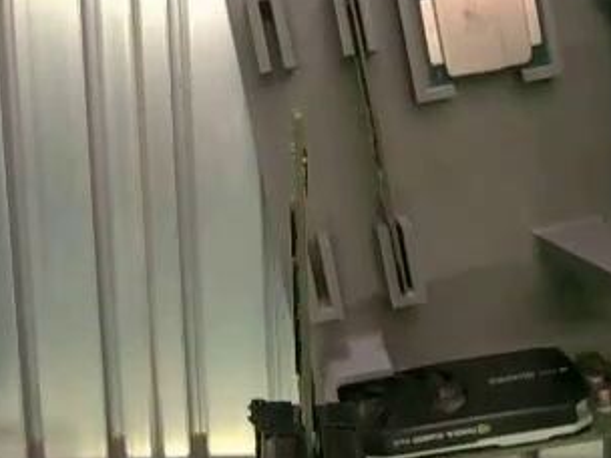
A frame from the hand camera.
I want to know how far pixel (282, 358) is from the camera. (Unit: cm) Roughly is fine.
Close to 38 cm.
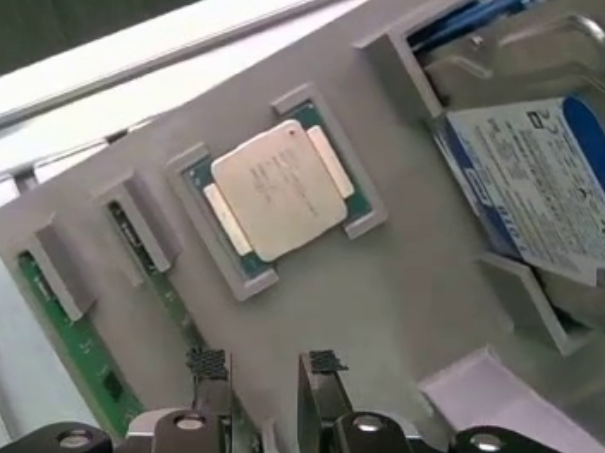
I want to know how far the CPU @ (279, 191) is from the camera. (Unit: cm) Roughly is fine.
Close to 25 cm.
